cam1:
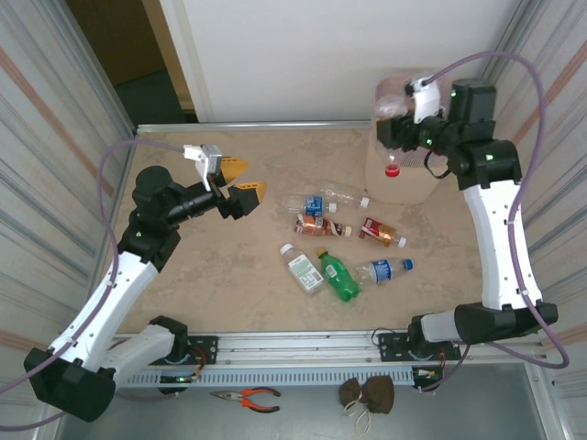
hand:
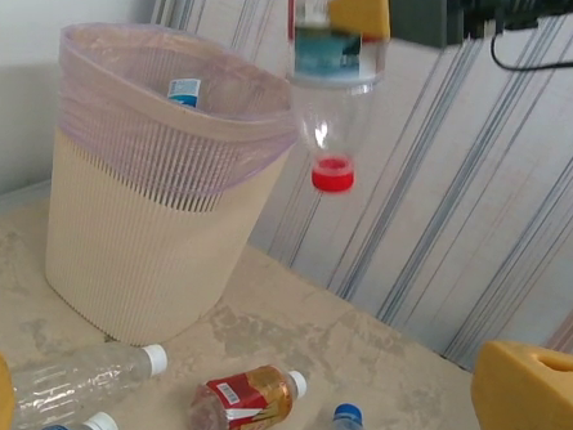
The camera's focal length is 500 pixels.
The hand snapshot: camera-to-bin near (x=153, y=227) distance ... 490 mm
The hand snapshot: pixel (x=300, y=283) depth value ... 804 mm
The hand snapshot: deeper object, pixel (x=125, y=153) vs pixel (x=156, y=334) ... pixel (x=156, y=334)
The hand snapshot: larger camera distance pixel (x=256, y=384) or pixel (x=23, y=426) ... pixel (x=256, y=384)
